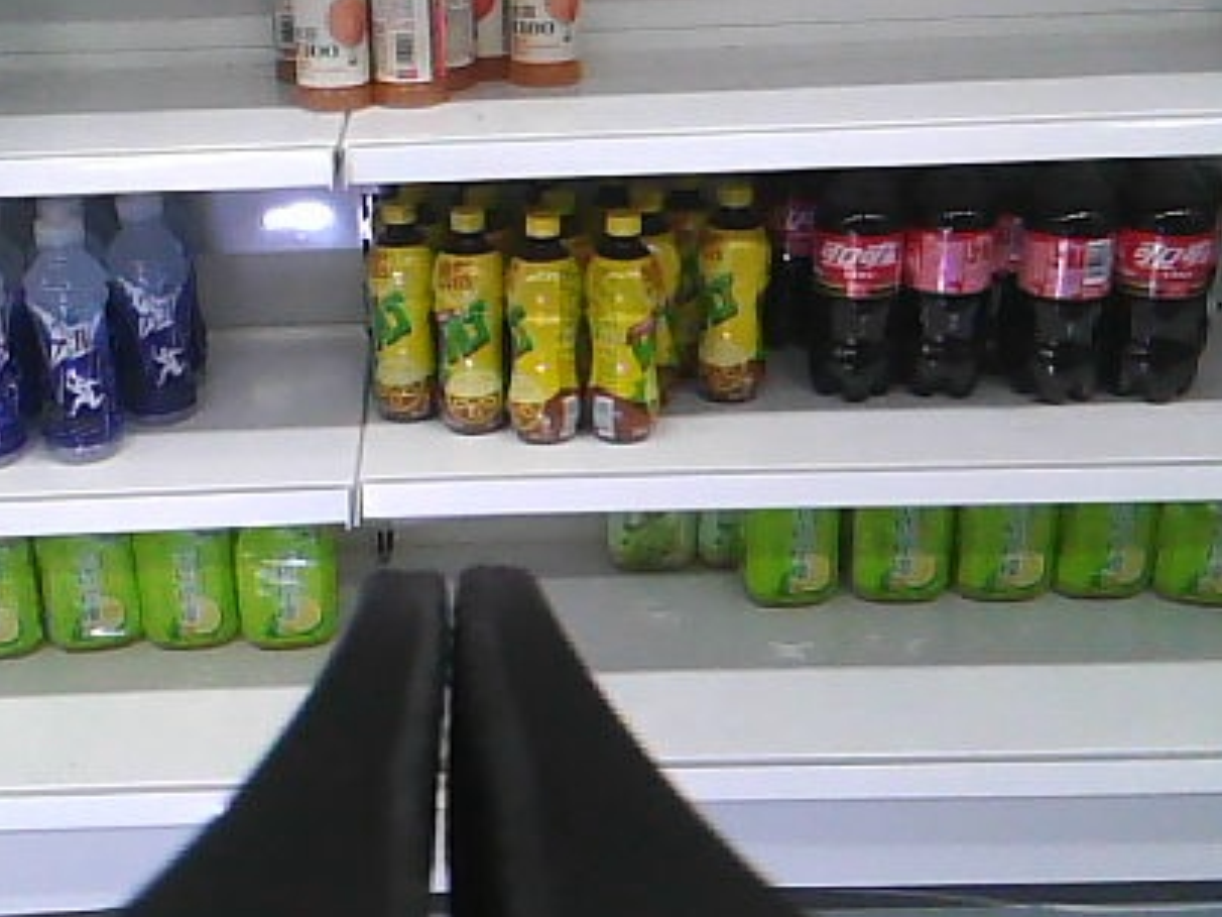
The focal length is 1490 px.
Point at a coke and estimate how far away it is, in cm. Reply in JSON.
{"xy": [860, 213], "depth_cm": 133.6}
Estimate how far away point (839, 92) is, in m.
1.266
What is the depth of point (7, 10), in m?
1.482
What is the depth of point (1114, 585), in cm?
149.6
